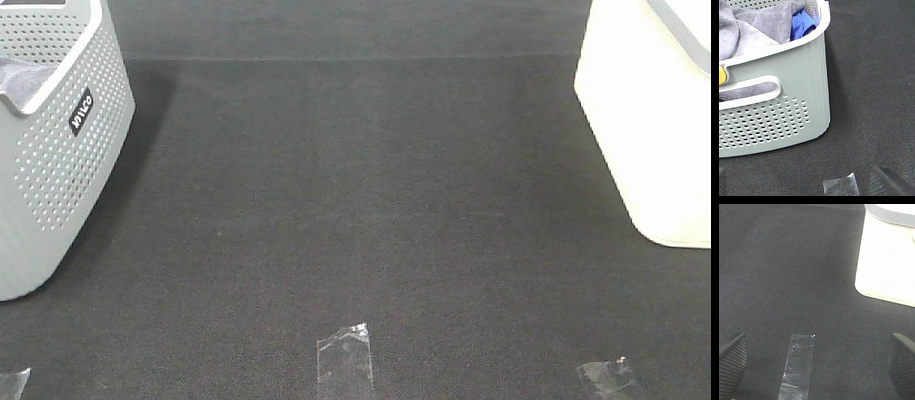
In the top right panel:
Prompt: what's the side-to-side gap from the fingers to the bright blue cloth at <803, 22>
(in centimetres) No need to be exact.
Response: 2cm right.

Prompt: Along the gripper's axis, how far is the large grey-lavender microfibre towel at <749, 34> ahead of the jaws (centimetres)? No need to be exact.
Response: Roughly 41cm ahead of the tips.

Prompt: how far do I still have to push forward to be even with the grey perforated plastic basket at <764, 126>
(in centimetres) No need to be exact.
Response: About 26cm, forward only.

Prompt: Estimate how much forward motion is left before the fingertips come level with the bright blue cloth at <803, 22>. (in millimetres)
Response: 440mm more.

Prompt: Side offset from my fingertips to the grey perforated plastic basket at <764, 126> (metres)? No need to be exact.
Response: 0.04m left or so.

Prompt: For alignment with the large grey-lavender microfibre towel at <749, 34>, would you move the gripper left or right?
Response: I'd say left.

